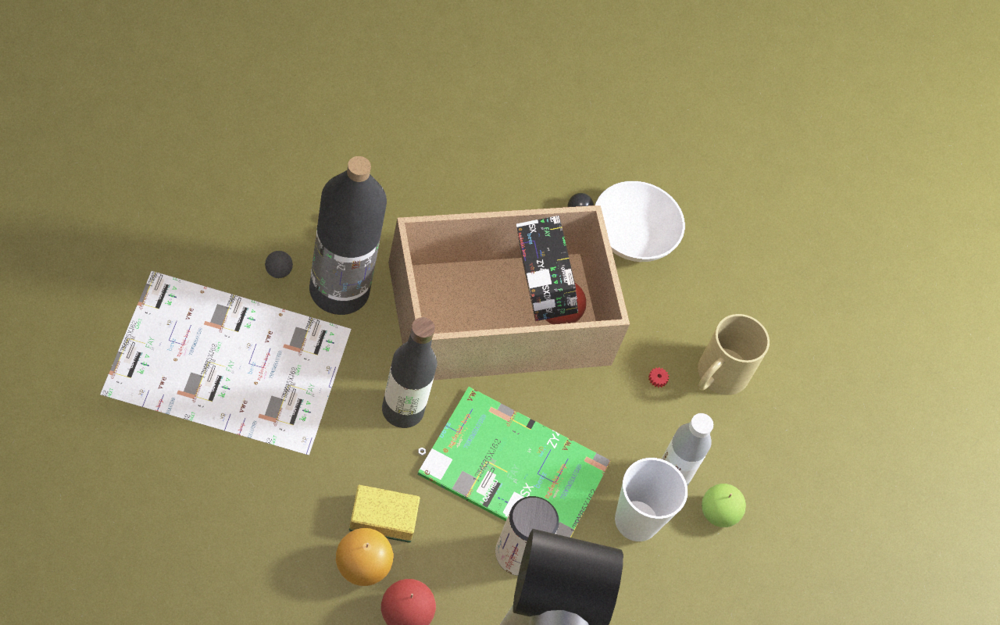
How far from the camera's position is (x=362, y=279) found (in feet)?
8.082

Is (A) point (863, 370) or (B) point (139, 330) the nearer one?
(B) point (139, 330)

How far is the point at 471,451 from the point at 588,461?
166mm

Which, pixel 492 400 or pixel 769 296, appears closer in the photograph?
pixel 492 400

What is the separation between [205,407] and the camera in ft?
7.944

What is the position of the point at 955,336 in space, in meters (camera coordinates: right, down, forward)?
(0.694, 0.036, 2.685)

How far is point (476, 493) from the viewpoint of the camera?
2412mm

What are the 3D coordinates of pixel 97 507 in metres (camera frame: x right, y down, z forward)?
(-0.532, 0.257, 2.323)

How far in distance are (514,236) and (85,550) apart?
754 mm

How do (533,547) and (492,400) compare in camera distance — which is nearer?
(533,547)

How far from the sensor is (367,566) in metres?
2.275

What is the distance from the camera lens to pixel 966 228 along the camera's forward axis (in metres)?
2.794

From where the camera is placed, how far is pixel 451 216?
8.208 feet

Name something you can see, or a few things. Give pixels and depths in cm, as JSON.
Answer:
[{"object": "box", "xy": [547, 268], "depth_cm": 245.6}]

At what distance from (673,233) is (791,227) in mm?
204

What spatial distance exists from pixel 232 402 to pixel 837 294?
93.4cm

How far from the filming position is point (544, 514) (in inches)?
90.03

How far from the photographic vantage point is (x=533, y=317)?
2.577 metres
